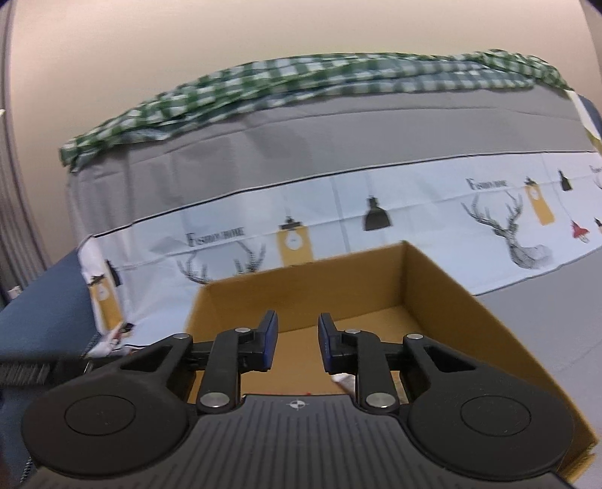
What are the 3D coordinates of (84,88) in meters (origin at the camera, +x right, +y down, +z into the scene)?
(-0.659, -0.510, 0.565)

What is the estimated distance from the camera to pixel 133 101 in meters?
0.616

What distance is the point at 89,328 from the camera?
41.7 centimetres

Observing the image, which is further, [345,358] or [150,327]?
[150,327]

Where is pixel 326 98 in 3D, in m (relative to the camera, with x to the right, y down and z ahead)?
(0.059, -0.321, 0.519)

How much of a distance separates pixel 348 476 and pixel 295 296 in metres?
0.336

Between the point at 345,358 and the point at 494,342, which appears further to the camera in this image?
the point at 494,342

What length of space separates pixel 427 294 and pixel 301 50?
2.261ft

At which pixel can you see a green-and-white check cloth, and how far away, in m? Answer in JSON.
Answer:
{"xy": [301, 78], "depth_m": 0.506}

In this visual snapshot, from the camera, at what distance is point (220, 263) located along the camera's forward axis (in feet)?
1.804

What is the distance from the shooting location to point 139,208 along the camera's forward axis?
531mm

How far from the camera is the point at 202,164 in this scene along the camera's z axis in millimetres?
529

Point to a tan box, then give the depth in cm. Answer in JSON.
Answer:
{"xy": [444, 301], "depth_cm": 28.1}

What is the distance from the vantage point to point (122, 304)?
1.731ft

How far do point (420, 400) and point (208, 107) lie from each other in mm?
596

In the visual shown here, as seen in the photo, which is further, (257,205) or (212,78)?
(212,78)

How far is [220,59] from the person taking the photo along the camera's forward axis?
24.02 inches

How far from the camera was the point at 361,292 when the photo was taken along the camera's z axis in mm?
381

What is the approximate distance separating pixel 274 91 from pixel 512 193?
58.8 centimetres
